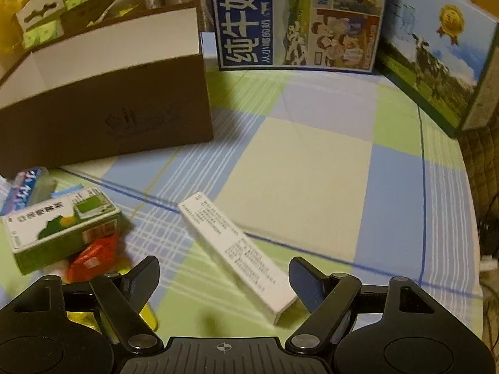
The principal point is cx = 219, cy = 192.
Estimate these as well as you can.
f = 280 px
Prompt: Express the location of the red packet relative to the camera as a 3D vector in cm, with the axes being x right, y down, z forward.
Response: (-11.3, 5.6, 21.9)

